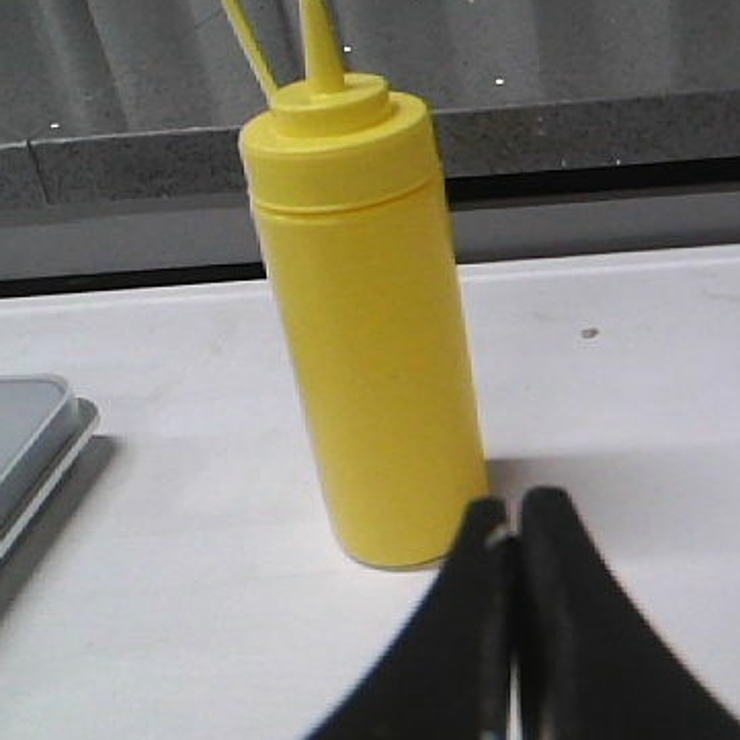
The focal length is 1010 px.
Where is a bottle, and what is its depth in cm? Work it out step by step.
Position in the image: (343, 165)
Edge pixels: (266, 266), (450, 224)
Size in pixels = √((450 - 266)² + (266 - 224)²) = 189 px
Actual size ≈ 6.1 cm
Distance = focal length · actual size / size in pixels = 1010 · 6.1 / 189 = 32.6 cm
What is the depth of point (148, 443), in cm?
46.6
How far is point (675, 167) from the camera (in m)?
0.59
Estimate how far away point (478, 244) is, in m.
0.60
